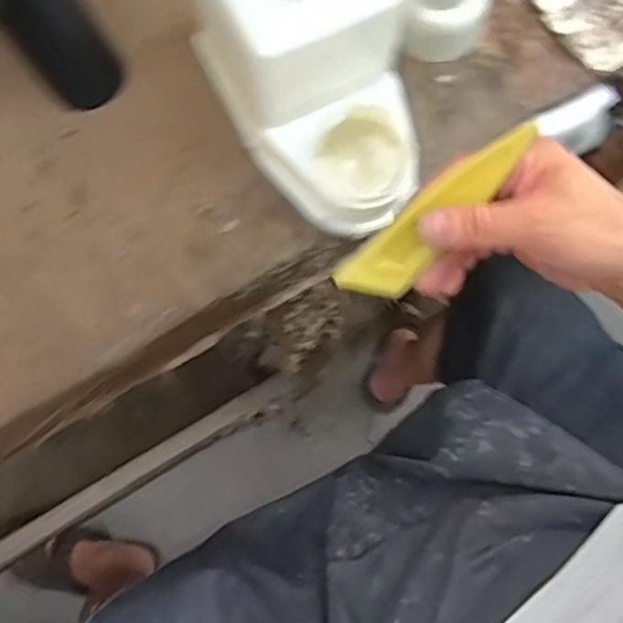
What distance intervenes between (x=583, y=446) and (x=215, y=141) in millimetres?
391

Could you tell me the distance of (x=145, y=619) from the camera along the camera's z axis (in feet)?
1.950

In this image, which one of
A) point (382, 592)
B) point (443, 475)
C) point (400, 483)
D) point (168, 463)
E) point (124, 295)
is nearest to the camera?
point (124, 295)

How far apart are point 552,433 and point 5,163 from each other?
495mm

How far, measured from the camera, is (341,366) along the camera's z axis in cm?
112.0

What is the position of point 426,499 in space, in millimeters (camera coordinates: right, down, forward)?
(109, 179, 641)

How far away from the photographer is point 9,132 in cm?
47.6

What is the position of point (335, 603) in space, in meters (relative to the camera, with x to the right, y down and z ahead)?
(0.019, 0.237, 0.543)

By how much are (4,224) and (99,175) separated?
7.6 centimetres

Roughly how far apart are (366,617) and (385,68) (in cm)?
42.0

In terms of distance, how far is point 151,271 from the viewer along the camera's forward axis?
0.447m

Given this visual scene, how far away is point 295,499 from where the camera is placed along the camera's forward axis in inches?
28.27

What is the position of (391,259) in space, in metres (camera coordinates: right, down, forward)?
(0.043, -0.029, 0.362)

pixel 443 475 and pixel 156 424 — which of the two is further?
pixel 156 424

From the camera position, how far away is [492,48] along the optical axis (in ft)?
1.660

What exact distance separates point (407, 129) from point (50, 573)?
2.956ft

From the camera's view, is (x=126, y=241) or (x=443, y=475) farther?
(x=443, y=475)

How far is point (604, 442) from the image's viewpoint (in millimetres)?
588

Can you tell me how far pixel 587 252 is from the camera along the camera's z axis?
13.26 inches

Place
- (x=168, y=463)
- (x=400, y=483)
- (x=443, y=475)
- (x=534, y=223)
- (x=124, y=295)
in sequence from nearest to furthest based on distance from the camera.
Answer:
1. (x=534, y=223)
2. (x=124, y=295)
3. (x=443, y=475)
4. (x=400, y=483)
5. (x=168, y=463)

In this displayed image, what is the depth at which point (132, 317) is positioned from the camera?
1.446 feet

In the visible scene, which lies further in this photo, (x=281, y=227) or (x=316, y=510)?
(x=316, y=510)

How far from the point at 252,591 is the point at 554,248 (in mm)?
406
